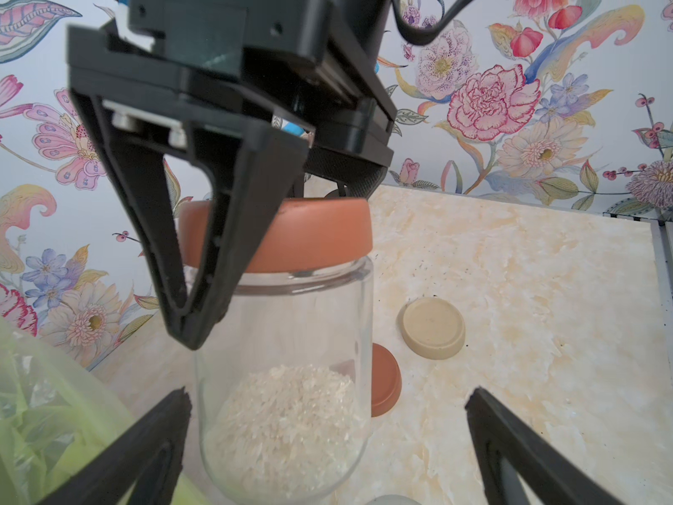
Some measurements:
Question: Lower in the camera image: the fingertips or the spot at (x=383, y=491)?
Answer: The spot at (x=383, y=491) is lower in the camera image.

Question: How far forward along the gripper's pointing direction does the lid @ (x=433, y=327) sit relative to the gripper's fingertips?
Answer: The forward offset of the lid @ (x=433, y=327) from the gripper's fingertips along the gripper's axis is 9.3 in.

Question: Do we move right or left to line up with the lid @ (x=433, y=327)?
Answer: From the hand's current position, the lid @ (x=433, y=327) is to the right.

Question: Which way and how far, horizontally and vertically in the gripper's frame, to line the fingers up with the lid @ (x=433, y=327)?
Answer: The in-plane displacement from the gripper axis to the lid @ (x=433, y=327) amounts to 5.6 in to the right and 7.0 in down.

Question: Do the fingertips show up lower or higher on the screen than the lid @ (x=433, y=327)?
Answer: In the shot, the fingertips appear lower than the lid @ (x=433, y=327).

